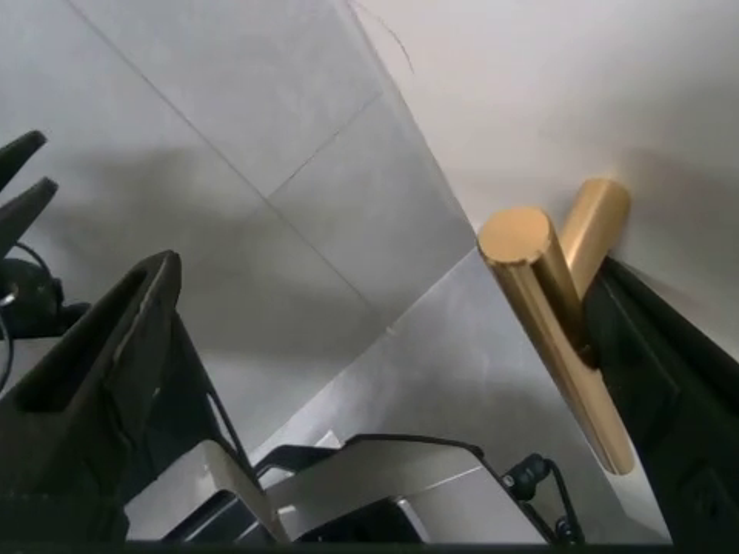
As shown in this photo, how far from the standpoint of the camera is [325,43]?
0.74 m

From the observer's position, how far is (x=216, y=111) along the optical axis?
28.04 inches

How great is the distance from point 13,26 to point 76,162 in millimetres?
169

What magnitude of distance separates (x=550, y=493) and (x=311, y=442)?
56.3cm

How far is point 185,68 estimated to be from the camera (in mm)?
662

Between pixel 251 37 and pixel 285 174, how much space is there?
21.2 cm

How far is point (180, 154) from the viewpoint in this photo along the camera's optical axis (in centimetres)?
71.9

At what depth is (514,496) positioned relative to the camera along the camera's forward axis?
63.4 centimetres

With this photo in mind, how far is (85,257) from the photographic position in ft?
2.38

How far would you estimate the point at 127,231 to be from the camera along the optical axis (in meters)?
0.73

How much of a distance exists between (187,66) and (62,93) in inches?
6.26

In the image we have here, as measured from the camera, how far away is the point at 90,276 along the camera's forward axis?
0.74 meters

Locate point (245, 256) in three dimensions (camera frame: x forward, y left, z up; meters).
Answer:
(0.860, 0.215, 0.036)

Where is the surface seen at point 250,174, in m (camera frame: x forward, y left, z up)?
(0.788, 0.190, 0.162)

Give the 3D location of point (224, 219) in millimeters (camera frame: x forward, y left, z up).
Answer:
(804, 236, 93)

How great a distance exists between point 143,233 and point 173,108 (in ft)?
0.64

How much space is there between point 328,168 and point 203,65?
0.26 meters

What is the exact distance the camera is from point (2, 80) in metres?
0.57
